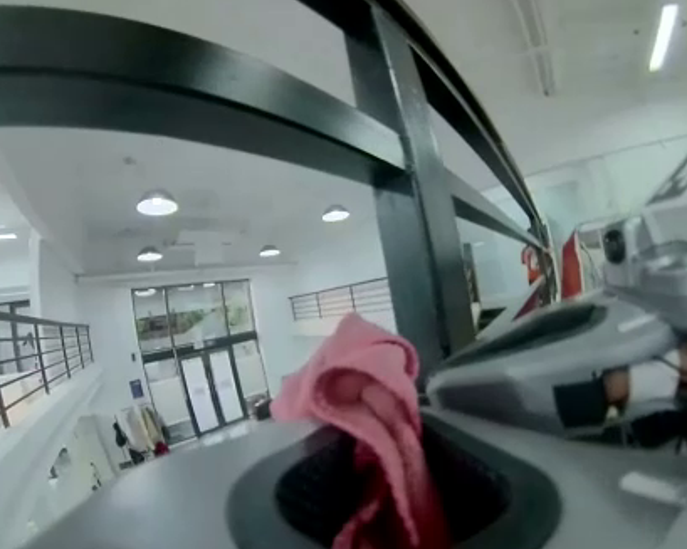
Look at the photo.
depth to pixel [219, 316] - 7.06 m
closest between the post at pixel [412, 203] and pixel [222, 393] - the post at pixel [412, 203]
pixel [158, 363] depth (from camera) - 5.62 m
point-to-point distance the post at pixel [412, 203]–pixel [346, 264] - 6.36 m
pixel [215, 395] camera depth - 6.46 m
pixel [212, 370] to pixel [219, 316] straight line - 1.53 m
